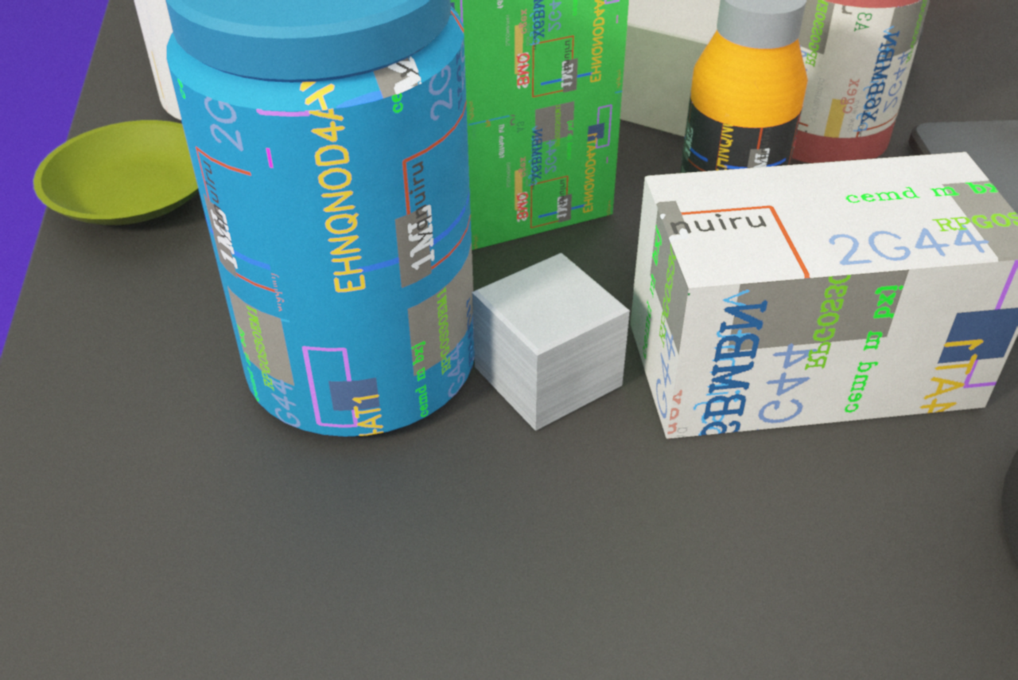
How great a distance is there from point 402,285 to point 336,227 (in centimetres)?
3.1

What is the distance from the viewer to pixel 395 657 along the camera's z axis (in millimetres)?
290

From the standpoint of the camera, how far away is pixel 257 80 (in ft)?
0.857

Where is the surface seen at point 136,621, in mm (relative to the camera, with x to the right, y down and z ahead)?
(-108, 81, 298)

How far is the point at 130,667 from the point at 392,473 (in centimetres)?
9.7

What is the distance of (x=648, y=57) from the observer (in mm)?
471

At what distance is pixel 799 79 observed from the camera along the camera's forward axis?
1.239 ft

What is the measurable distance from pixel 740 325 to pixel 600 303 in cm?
4.9

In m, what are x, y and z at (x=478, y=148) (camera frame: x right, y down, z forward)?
(-0.012, -0.073, 0.393)

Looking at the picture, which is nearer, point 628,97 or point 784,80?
point 784,80

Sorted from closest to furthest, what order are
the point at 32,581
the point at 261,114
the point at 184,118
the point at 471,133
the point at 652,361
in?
1. the point at 261,114
2. the point at 184,118
3. the point at 32,581
4. the point at 652,361
5. the point at 471,133

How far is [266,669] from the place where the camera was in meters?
0.287

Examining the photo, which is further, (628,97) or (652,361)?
(628,97)

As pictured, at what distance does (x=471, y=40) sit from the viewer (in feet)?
1.189

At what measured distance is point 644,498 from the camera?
1.084 feet

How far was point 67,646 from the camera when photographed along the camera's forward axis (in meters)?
0.293

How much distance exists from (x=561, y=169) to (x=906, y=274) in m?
0.152

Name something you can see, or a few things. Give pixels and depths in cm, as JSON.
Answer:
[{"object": "bottle", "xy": [747, 89], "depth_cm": 37.3}, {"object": "box", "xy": [823, 292], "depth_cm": 31.1}]
